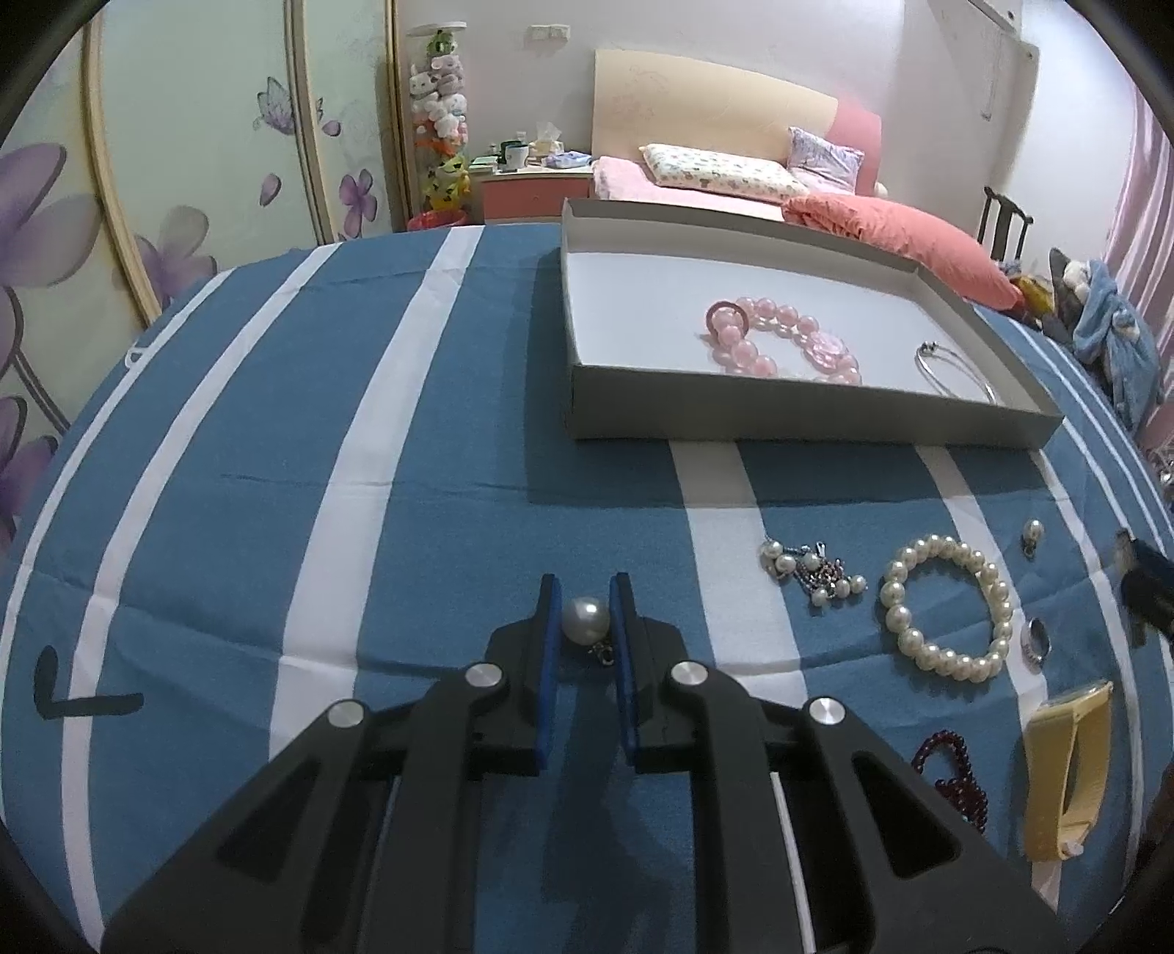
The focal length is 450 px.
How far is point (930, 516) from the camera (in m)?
0.153
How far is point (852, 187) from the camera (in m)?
1.560
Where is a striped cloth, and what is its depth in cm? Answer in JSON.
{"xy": [332, 475], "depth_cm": 15.4}
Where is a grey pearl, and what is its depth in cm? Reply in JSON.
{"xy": [585, 614], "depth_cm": 11.4}
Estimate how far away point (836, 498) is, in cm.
15.7
